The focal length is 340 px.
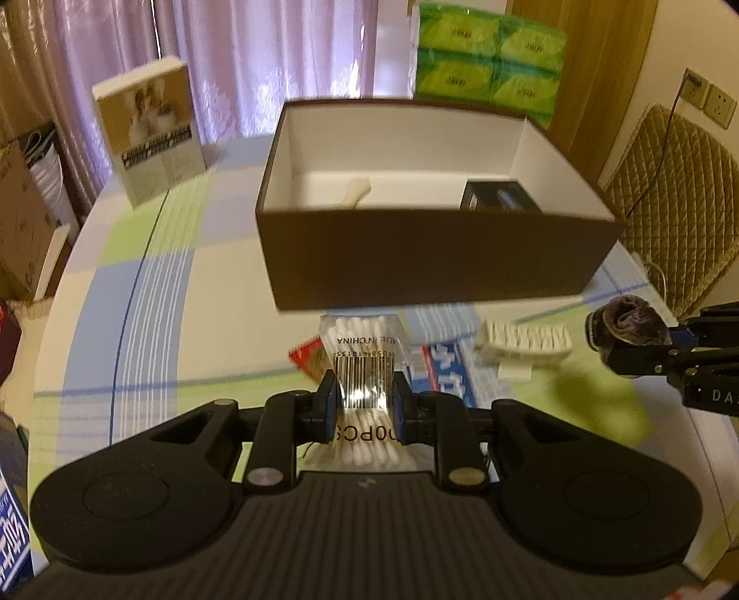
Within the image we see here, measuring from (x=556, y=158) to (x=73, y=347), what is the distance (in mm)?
615

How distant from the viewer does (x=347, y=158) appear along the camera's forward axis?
45.6cm

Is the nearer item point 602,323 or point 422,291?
point 602,323

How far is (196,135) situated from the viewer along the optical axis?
1.385 feet

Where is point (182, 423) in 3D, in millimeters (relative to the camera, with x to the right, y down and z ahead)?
(-49, 35, 78)

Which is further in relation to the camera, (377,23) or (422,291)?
(377,23)

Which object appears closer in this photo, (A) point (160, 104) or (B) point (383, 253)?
(B) point (383, 253)

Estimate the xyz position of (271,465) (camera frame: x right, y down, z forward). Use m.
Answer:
(-0.020, 0.035, 0.063)

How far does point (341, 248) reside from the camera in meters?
0.263

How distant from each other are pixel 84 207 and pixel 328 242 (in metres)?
1.599

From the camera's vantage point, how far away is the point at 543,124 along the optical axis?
0.520 meters

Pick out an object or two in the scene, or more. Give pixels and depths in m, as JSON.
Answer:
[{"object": "brown box", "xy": [434, 259], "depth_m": 0.282}, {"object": "white ridged clip", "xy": [524, 344], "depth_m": 0.266}, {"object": "table", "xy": [153, 296], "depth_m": 0.324}, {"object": "small black box", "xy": [501, 198], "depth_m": 0.383}]

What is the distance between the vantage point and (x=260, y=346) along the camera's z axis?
0.300 m

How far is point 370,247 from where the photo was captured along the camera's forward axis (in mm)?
265

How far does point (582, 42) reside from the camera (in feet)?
1.629

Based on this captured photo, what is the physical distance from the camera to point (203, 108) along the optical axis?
1123 mm

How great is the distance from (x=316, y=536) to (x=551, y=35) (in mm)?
671

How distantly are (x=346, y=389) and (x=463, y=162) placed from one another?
44.1 centimetres
